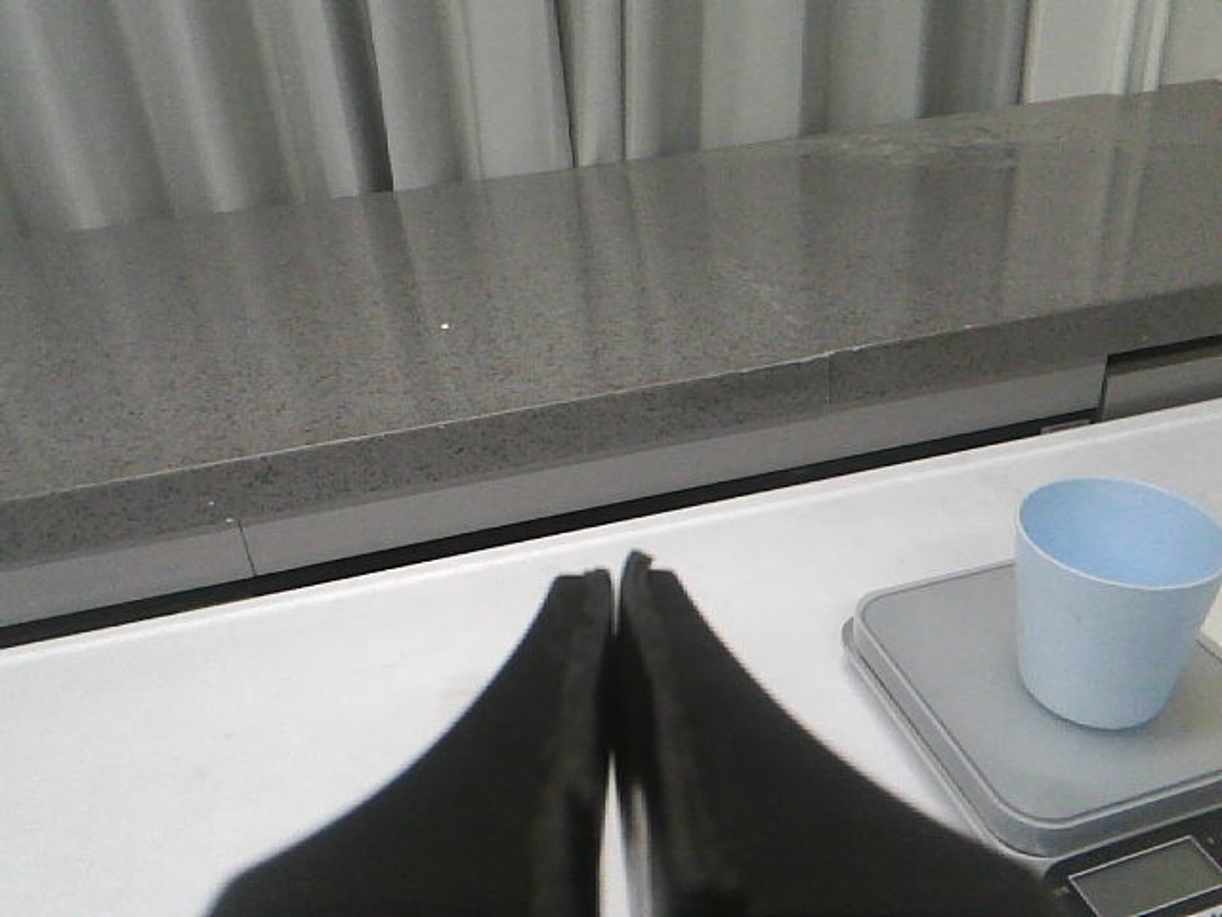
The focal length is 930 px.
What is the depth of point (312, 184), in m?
1.078
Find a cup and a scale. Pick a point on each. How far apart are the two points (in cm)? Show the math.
Cup: pixel (1117, 558), depth ≈ 39.9 cm
Scale: pixel (1114, 812), depth ≈ 35.6 cm
Offset across the image ≈ 9.3 cm
Depth offset = 39.9 - 35.6 = 4.3 cm
Total distance = √(offset across the image² + depth offset²) = √(9.3² + 4.3²) = 10.2 cm
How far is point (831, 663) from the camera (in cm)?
48.7
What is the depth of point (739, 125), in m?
1.183
